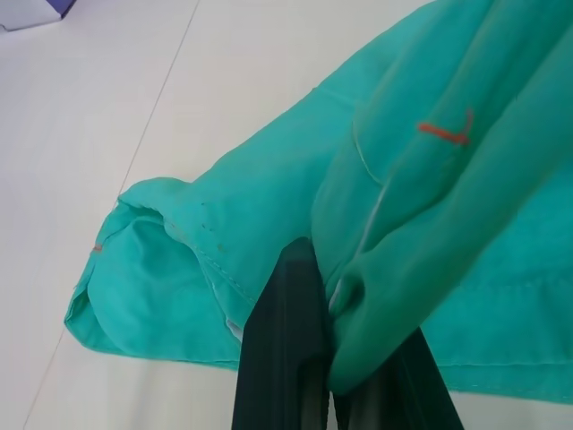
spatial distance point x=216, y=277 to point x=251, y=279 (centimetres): 1.6
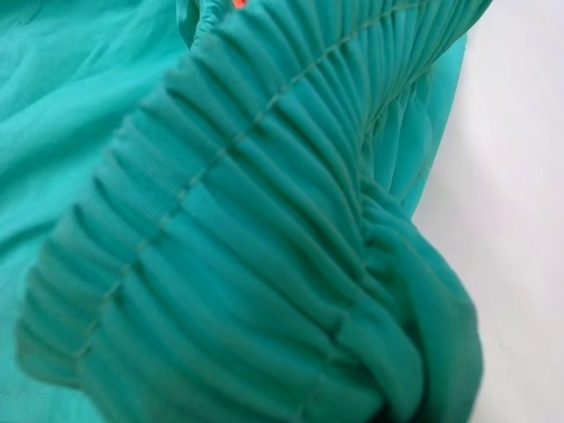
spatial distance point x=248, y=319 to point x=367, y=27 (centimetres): 6.1
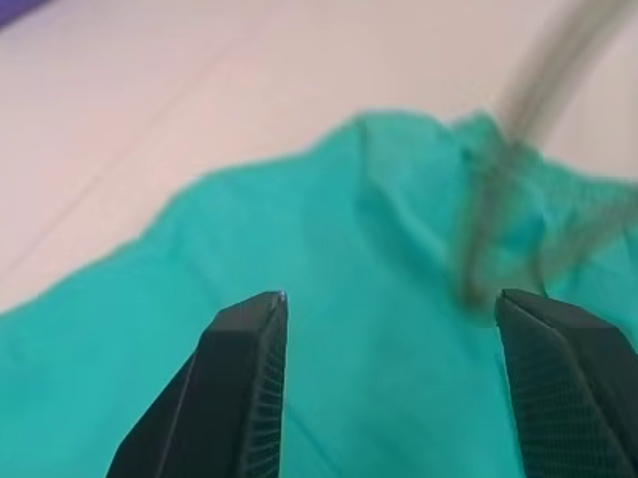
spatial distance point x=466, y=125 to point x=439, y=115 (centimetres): 4.1
